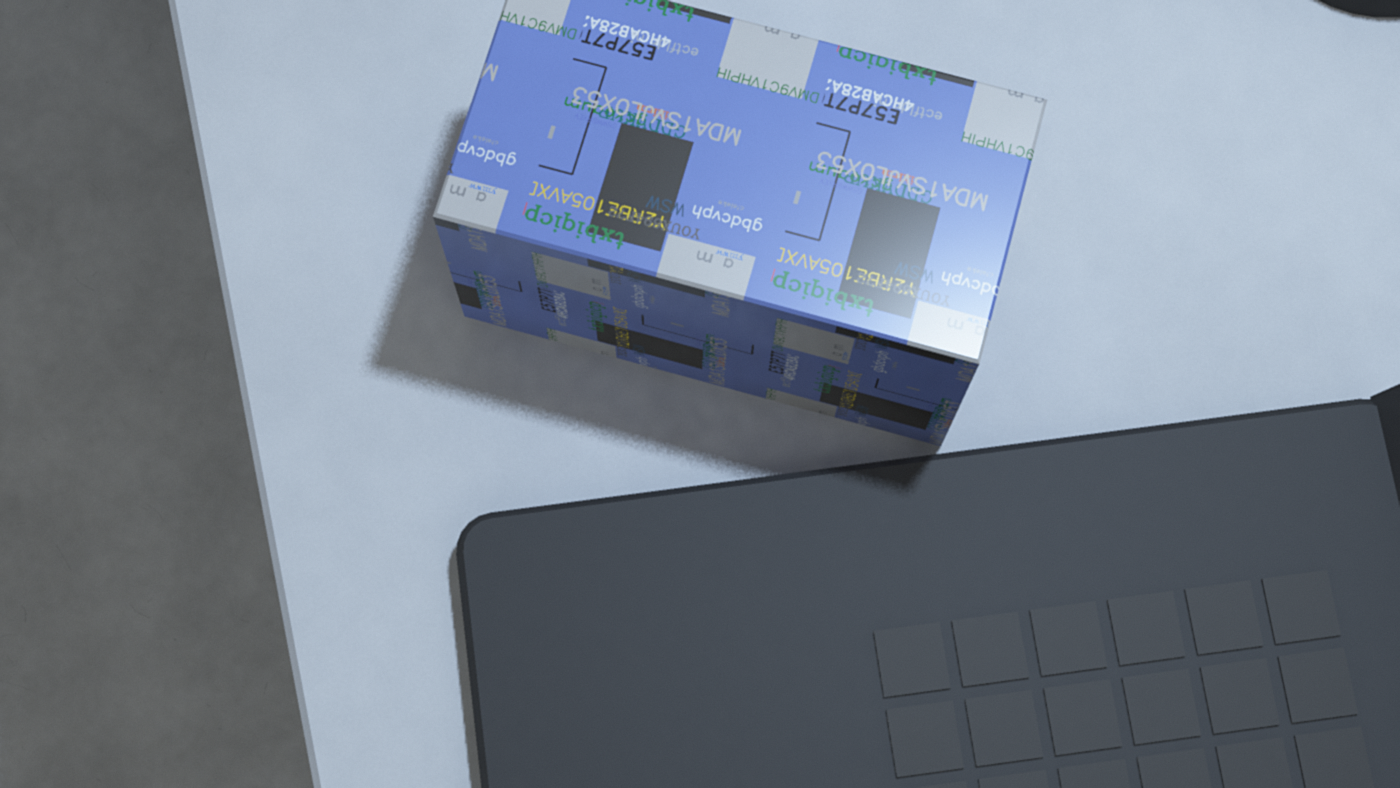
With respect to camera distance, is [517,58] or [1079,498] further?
[1079,498]

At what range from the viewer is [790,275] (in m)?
0.481

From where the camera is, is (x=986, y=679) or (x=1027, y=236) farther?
(x=1027, y=236)

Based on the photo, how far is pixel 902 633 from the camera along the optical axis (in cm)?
52.2

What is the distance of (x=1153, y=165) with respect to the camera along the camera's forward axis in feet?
1.866

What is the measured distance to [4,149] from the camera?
4.254ft

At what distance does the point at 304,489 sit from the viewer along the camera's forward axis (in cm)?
54.3

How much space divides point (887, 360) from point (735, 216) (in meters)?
0.048

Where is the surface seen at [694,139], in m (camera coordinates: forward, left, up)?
(0.489, 0.001, 0.057)

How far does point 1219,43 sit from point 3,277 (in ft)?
2.904

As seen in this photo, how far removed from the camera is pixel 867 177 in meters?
0.487

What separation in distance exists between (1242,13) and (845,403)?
157 mm

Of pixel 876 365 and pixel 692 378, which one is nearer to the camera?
pixel 876 365

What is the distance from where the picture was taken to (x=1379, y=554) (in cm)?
52.9

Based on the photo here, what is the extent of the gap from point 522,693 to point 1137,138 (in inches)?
8.48

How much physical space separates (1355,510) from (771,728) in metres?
0.153

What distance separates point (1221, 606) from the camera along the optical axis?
524 mm

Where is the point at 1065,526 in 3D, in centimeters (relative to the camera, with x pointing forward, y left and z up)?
(53.0, -8.9, -3.2)

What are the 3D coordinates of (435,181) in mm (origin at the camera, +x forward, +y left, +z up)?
(566, 69, 55)

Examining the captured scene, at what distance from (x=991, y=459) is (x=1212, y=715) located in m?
0.080

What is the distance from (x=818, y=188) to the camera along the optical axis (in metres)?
0.486
